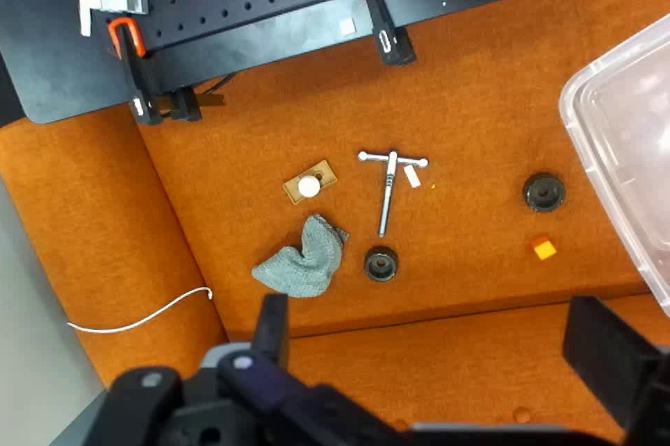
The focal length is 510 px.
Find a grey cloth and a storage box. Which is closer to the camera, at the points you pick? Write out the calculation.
Grey cloth: at (305, 260), depth: about 89.1 cm
Storage box: at (614, 208), depth: about 69.6 cm
Comparison: 69.6 < 89.1
Closer: storage box
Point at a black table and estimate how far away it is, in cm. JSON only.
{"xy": [279, 55], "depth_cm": 52.7}
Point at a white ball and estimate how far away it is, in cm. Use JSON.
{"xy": [309, 185], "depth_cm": 85.1}
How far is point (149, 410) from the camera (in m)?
0.097
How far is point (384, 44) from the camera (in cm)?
47.8
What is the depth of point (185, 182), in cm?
91.8
